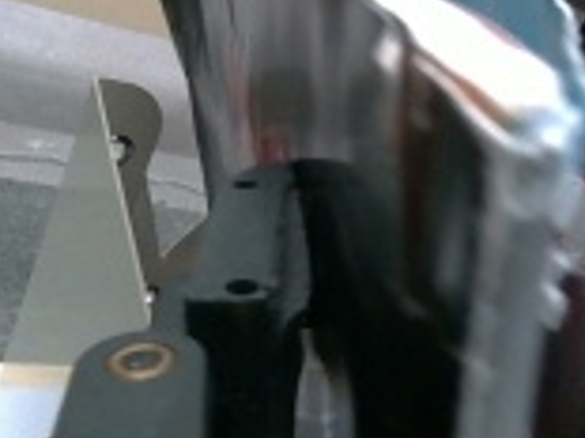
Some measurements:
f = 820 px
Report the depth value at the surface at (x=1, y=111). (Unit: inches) About 69.2 inches from the camera.
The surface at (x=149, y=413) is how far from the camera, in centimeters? Maybe 6.6 centimeters.
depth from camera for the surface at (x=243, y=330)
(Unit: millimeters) About 79 millimeters from the camera.
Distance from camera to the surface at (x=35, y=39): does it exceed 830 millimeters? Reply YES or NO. YES
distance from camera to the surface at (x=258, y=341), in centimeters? The camera is 7.9 centimeters from the surface at (x=258, y=341).
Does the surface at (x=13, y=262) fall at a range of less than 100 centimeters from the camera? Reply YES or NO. NO
